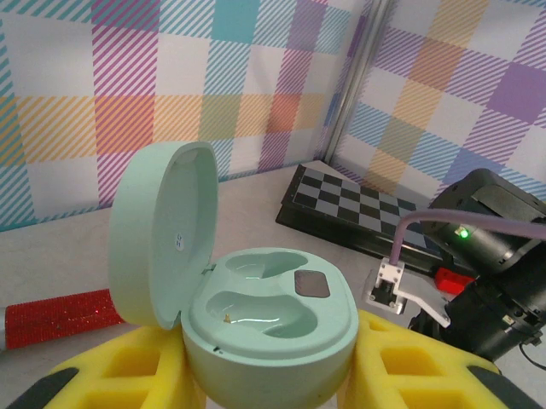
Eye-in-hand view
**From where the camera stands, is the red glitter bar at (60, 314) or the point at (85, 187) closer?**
Going with the red glitter bar at (60, 314).

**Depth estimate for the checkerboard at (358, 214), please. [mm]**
It's roughly 605 mm from the lens.

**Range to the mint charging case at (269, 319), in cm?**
Looks like 7.4 cm.

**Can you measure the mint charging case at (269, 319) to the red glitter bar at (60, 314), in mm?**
Looks like 318 mm.

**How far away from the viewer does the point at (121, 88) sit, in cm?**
It's about 46.3 cm away.

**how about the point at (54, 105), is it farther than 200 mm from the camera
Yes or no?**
Yes

